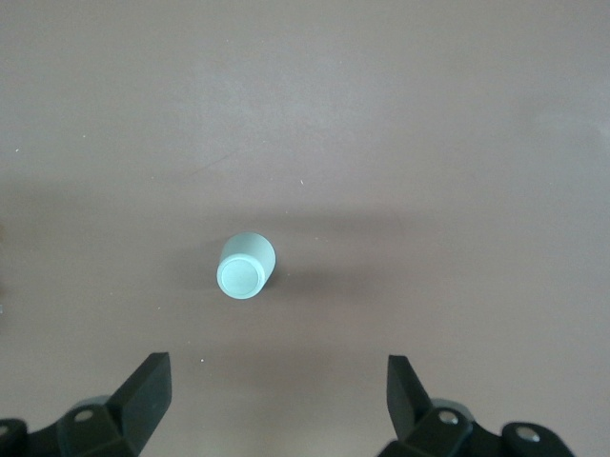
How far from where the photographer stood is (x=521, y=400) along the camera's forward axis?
0.578m

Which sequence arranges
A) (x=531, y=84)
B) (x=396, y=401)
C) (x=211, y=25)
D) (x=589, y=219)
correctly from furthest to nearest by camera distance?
(x=589, y=219) > (x=531, y=84) > (x=211, y=25) > (x=396, y=401)

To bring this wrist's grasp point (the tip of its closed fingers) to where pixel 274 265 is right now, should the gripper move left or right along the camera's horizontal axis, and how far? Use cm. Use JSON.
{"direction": "left", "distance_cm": 3.5}

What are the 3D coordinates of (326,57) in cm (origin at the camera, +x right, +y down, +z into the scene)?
(2.4, -22.0, 46.8)

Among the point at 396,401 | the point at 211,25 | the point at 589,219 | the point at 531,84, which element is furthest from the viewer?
the point at 589,219

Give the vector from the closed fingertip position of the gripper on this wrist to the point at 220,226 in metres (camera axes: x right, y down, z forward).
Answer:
(-0.107, -0.065, 0.339)

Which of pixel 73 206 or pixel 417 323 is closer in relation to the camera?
pixel 73 206

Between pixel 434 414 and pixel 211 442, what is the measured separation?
22.32 inches

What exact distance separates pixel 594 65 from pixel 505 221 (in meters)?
0.231

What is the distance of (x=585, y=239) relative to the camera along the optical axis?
53.1 centimetres

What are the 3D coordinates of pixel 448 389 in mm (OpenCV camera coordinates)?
(219, 249, 568)

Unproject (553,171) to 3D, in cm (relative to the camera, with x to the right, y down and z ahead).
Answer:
(34.3, -8.1, 51.0)

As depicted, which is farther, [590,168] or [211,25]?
[590,168]

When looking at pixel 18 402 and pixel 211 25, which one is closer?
pixel 211 25

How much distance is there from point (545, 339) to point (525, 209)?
20.8cm

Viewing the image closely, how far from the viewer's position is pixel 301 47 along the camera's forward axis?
0.464 m

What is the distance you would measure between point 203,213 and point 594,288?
1.911ft

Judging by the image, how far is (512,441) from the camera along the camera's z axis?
0.094 meters

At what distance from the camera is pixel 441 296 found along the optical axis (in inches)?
21.18

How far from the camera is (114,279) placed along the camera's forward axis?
0.510 meters

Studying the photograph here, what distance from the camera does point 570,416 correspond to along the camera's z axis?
588 mm

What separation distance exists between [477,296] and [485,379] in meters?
0.139

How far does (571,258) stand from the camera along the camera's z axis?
536 millimetres

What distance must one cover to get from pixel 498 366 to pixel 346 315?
254mm

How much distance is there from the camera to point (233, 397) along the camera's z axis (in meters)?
0.554

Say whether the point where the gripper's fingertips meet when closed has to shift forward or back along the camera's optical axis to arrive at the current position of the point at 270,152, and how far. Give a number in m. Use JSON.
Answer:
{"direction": "forward", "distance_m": 0.324}

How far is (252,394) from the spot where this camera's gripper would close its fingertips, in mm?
439
